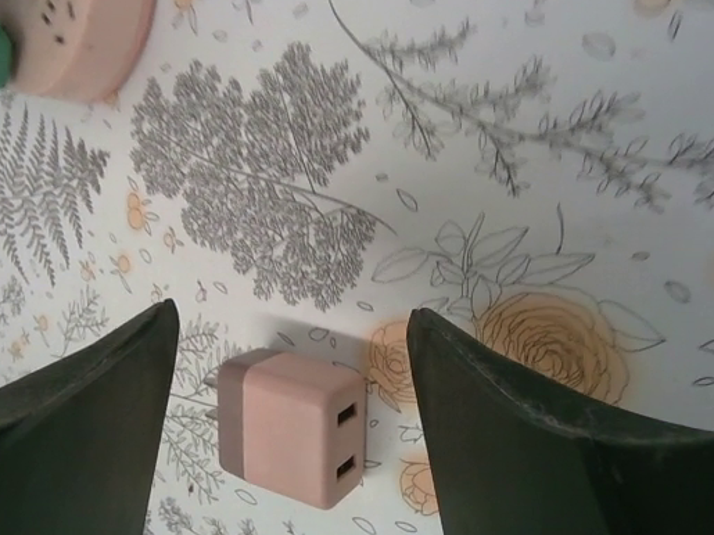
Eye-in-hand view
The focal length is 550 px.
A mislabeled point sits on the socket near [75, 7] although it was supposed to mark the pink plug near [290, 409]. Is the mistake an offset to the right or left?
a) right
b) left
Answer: b) left
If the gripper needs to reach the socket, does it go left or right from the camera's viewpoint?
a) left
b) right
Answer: a) left
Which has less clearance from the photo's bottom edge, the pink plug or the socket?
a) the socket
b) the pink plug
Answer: b) the pink plug
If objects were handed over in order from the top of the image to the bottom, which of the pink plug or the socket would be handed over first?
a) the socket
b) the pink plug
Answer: a) the socket
